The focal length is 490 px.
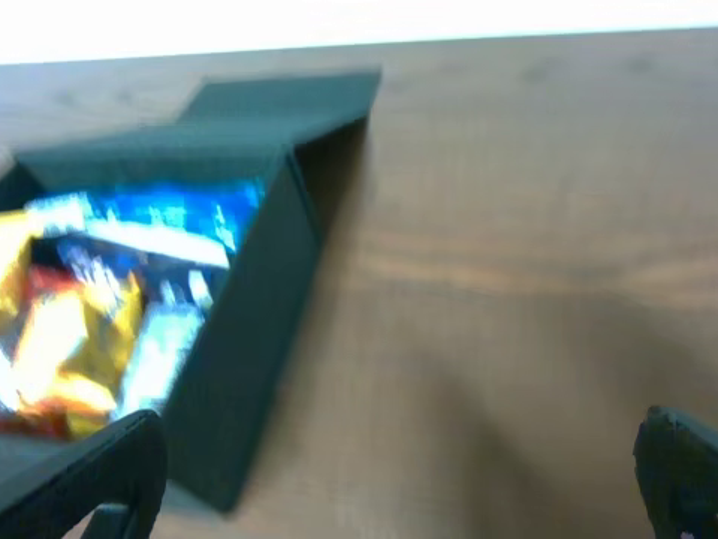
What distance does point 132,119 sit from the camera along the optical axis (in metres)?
0.521

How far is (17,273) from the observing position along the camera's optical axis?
0.278 m

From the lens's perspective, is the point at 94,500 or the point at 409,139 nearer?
the point at 94,500

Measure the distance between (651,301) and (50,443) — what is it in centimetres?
29.7

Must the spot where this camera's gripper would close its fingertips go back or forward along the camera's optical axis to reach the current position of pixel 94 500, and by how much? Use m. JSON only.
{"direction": "back", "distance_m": 0.018}

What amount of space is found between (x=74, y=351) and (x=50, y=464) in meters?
0.171

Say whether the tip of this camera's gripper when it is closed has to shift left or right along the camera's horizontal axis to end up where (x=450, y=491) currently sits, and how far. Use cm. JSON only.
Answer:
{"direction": "right", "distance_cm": 3.5}

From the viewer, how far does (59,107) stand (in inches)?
22.67

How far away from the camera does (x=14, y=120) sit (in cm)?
57.2

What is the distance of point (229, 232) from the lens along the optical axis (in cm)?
28.2

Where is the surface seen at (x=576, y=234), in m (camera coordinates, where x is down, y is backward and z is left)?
(-0.023, -0.303, -0.141)

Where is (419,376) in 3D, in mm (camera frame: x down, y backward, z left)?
(58, -261, -33)

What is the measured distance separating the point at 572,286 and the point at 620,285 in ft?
0.089

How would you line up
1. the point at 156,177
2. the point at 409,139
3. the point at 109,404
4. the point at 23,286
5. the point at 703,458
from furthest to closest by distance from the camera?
1. the point at 409,139
2. the point at 156,177
3. the point at 23,286
4. the point at 109,404
5. the point at 703,458

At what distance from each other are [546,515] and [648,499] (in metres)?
0.137

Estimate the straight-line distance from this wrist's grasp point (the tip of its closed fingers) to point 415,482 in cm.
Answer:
14.8

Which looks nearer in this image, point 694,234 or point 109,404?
point 109,404

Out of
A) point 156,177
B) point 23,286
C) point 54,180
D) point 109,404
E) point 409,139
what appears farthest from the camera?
point 409,139

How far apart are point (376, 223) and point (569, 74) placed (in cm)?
24.5

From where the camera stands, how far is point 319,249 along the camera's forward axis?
333mm

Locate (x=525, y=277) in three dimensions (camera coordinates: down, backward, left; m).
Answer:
(0.005, -0.288, -0.102)

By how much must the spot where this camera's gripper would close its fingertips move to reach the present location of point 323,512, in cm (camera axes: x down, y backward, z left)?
(7.8, -13.1, 2.3)

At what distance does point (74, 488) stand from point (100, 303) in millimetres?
196

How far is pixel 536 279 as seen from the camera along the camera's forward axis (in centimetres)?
28.7

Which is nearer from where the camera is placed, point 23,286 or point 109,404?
point 109,404

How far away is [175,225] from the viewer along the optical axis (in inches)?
11.46

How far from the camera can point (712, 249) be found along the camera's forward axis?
27.4 centimetres
